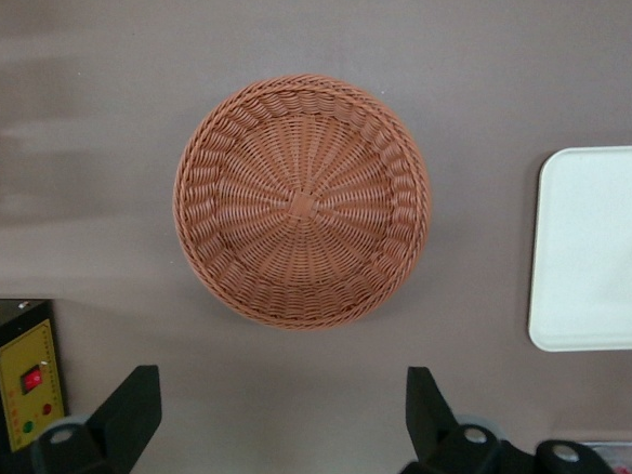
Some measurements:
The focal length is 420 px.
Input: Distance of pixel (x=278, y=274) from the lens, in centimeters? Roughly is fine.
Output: Looks like 54 centimeters.
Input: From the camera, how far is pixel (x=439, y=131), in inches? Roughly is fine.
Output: It's roughly 20 inches from the lens.
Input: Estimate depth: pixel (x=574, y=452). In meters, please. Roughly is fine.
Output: Roughly 0.09 meters.
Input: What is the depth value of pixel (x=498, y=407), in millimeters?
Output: Somewhere near 585 millimeters.
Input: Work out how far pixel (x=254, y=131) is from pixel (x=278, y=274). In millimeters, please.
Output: They're about 180 millimeters apart.
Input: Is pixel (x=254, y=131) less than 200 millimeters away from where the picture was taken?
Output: Nope.
